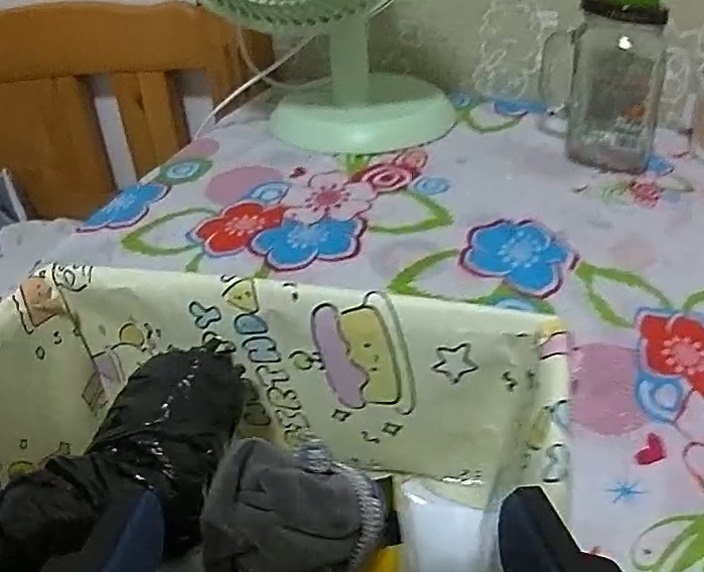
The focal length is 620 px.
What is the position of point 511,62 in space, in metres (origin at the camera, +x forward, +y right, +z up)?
(0.598, 0.164, 0.231)

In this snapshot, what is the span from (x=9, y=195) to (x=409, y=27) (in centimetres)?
69.7

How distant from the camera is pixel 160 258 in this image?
16.05 inches

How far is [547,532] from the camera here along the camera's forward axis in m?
0.094

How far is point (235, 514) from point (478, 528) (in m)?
0.113

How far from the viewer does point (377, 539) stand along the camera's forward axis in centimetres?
17.4

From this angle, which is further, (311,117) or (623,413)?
(311,117)

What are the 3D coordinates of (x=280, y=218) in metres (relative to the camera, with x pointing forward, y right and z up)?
(0.439, -0.051, 0.049)

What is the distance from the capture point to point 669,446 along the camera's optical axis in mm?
255

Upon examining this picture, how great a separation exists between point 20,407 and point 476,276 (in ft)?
0.861

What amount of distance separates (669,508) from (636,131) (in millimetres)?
321

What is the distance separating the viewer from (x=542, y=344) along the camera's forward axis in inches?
7.06

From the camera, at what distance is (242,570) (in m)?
0.144

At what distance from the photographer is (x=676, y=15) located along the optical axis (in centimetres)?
49.9

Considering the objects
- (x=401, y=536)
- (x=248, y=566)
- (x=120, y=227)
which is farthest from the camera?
(x=120, y=227)

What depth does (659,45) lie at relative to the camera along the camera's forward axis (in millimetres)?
419

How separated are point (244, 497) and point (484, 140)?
450 millimetres

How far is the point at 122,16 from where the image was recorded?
0.686 m

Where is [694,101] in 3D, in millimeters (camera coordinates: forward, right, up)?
(534, 341, 190)

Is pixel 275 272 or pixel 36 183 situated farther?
pixel 36 183

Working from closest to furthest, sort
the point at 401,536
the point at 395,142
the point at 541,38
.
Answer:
the point at 401,536 → the point at 395,142 → the point at 541,38

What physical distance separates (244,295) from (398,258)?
0.196 meters

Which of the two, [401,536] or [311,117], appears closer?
[401,536]
